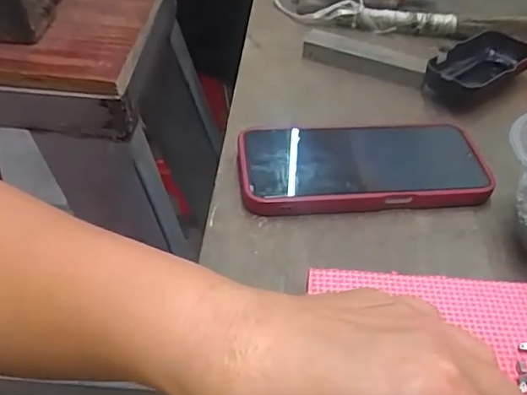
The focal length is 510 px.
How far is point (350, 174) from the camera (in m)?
0.344
